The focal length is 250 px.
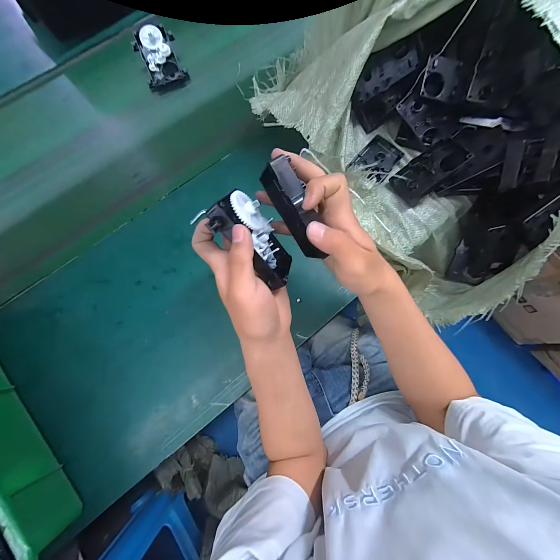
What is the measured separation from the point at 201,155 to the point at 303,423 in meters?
0.512

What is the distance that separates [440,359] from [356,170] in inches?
11.13

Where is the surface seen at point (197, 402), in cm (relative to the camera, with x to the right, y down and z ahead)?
(-11.8, 17.6, 35.6)

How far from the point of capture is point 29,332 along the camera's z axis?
372mm

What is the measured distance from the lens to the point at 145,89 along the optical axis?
0.519m

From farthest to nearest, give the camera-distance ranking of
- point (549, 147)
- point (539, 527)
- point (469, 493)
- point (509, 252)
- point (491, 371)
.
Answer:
1. point (491, 371)
2. point (509, 252)
3. point (549, 147)
4. point (469, 493)
5. point (539, 527)

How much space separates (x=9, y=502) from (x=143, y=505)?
2.442 feet

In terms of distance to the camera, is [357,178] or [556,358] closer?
[357,178]

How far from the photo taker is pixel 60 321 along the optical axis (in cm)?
37.0

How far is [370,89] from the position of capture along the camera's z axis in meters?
0.391

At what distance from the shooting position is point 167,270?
407 mm

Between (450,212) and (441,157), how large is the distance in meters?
0.090

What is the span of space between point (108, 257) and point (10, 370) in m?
0.210

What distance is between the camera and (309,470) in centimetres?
34.8

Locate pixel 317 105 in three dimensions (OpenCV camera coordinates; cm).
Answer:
(5.3, -24.5, 35.0)

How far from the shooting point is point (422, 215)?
1.381 feet

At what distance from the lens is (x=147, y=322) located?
0.383 m

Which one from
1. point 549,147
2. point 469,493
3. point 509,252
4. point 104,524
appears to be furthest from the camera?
point 104,524

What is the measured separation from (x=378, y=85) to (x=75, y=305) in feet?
1.897

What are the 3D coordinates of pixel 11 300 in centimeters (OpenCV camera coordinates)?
(-41.6, 3.1, 38.6)

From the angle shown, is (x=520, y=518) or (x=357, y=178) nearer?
(x=520, y=518)

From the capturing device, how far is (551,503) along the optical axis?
17.6cm
